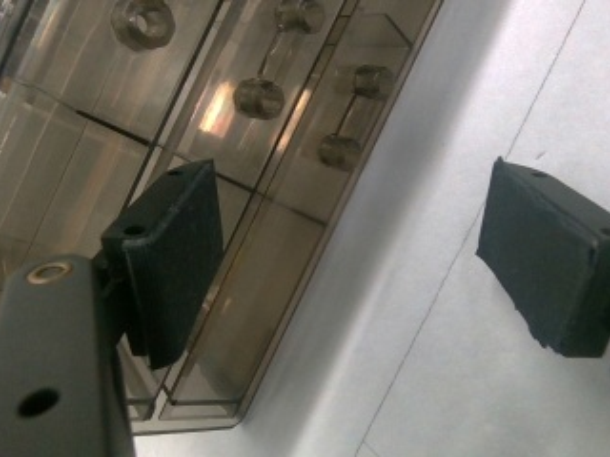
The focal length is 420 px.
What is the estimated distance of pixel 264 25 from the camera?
0.11 meters

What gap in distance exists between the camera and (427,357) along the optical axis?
0.11 m

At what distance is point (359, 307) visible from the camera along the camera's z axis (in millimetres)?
133

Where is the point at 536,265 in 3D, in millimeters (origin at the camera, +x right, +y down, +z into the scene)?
(46, 7, 79)

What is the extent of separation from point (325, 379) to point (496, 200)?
79 millimetres

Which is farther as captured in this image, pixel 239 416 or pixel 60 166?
pixel 239 416

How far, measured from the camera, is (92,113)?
9.3 cm

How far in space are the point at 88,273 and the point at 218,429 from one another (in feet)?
0.34

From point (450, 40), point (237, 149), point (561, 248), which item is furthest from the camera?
point (450, 40)

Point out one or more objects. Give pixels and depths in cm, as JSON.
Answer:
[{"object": "small drawer knobs", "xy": [260, 96], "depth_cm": 11.2}]

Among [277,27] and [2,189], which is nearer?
[2,189]

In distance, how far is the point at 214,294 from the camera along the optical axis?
13.0 centimetres

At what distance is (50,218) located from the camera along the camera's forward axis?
0.314 feet

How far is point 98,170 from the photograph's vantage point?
9.8 cm

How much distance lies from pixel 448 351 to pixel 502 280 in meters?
0.03

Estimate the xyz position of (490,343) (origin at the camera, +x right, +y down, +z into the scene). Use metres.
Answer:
(0.047, 0.029, 0.103)

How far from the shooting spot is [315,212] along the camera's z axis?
0.466 feet

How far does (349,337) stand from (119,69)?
0.10 m
